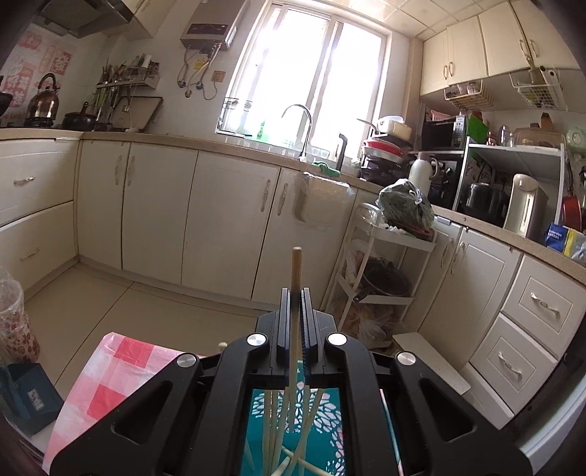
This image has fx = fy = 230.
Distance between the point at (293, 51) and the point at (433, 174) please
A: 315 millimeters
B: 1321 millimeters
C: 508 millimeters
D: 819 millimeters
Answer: B
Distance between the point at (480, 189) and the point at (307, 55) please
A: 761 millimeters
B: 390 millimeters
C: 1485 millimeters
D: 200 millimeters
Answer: C
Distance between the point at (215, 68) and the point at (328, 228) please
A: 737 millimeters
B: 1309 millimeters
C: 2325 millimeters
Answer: B
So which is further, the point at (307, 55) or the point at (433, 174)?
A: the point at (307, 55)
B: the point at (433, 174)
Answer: A
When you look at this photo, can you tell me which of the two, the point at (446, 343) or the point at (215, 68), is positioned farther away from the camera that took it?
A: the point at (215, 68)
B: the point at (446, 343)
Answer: A
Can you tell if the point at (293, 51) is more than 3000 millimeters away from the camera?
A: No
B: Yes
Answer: A
